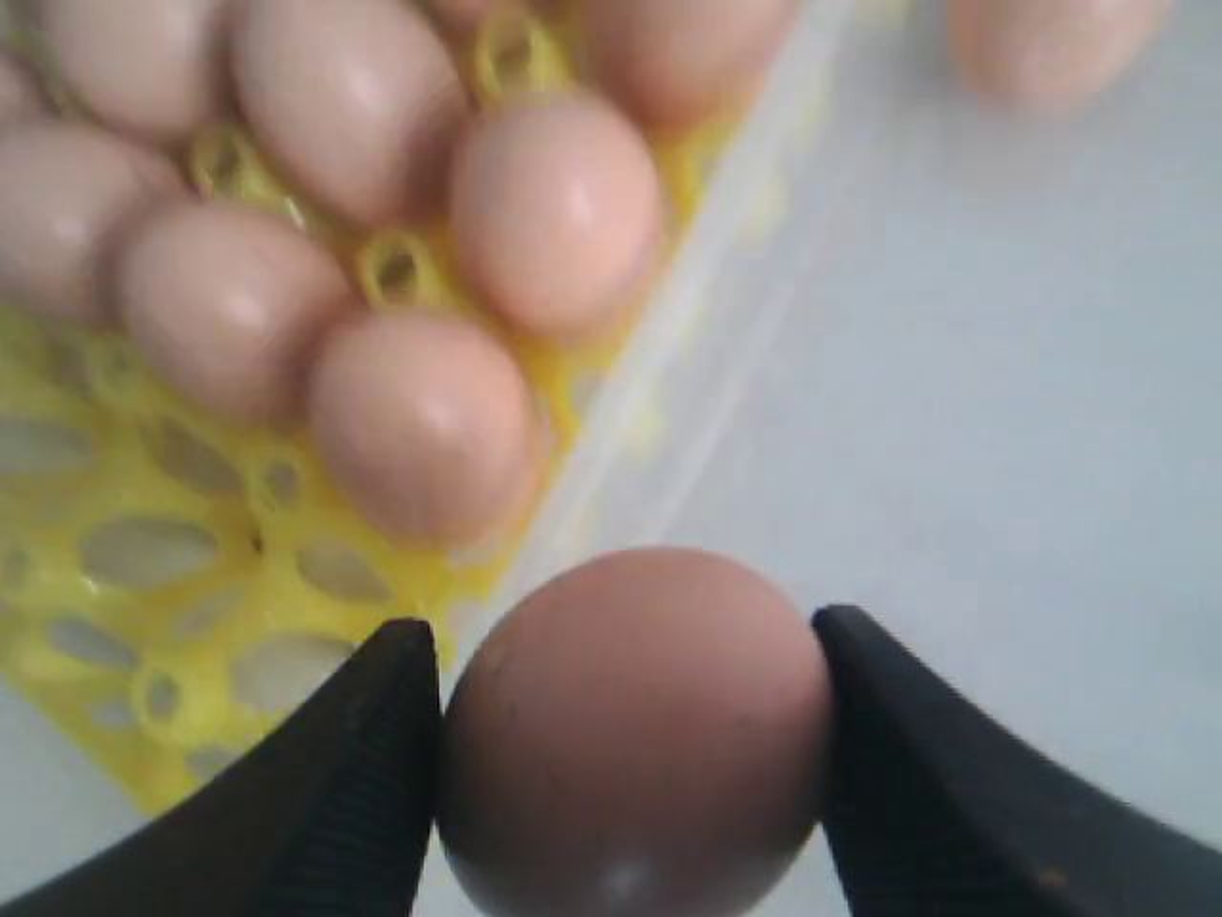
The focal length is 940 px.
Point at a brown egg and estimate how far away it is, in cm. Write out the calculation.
Pixel: (634, 755)
Edge pixels: (447, 732), (829, 732)
Apparent size = 829 - 447 = 382 px
True size: about 4.1 cm
Distance = focal length * true size / apparent size = 940 * 4.1 / 382 = 10.1 cm
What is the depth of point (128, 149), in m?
0.197
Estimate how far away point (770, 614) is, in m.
0.102
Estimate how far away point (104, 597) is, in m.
0.213
